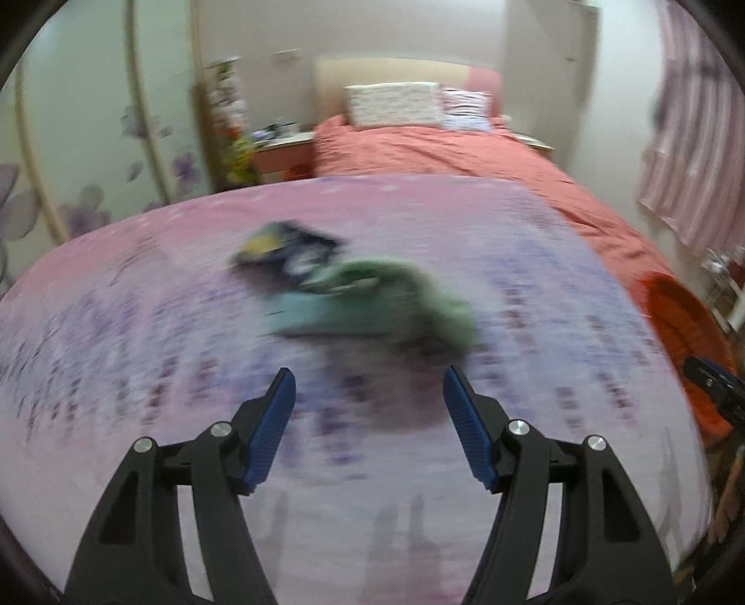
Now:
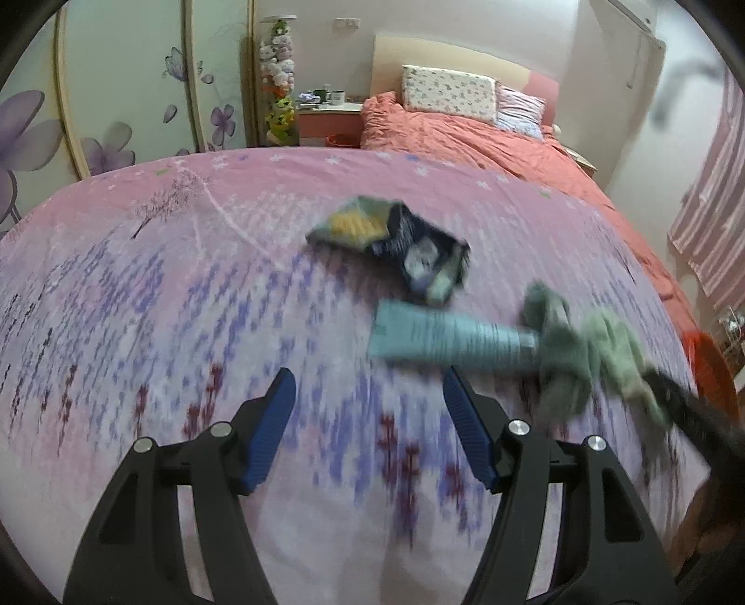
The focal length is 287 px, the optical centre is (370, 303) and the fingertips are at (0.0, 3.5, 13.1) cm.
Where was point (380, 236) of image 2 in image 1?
[274, 249]
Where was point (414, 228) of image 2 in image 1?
[300, 237]
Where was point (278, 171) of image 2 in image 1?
[217, 213]
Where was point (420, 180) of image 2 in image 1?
[327, 198]
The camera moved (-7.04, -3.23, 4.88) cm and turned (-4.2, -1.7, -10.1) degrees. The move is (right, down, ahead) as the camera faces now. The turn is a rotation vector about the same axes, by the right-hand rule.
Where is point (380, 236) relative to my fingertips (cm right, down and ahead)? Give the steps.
In image 1: (274, 249)
Lens distortion: small
Without the rotation = (274, 249) rotated by (4.2, 1.7, 10.1) degrees = (295, 212)
Shift in x = 295 − 380 = -85 px
Pixels from centre = 295 − 370 = -75 px
Depth = (focal length × move right − pixels from centre × move ahead) / shift = (287 × (-7.04) − (-75) × 4.88) / (-85) = (-2020.48 − (-366)) / (-85) = -1654.48 / (-85) = 19.5 cm
Right of the camera = (x − centre x) × depth / focal length = (380 − 370) × 19.5 / 287 = 0.7 cm
Down from the camera = (y − centre y) × depth / focal length = (236 − 303) × 19.5 / 287 = -4.6 cm
Offset = (right, down, depth) − fingertips = (0.7, -4.6, 19.5) − (0.0, 3.5, 13.1) = (0.7, -8.1, 6.4) cm
Is that point where the fingertips would close? no
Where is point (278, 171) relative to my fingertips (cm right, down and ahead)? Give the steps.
In image 1: (217, 213)
Lens distortion: too large to triangulate
Depth ≈ 28.9 cm
Right of the camera ≈ -10.4 cm
Down from the camera ≈ -15.0 cm
Offset = (right, down, depth) − fingertips = (-10.4, -15.0, 28.9) − (0.0, 3.5, 13.1) = (-10.4, -18.5, 15.8) cm
Is that point where the fingertips would close? no
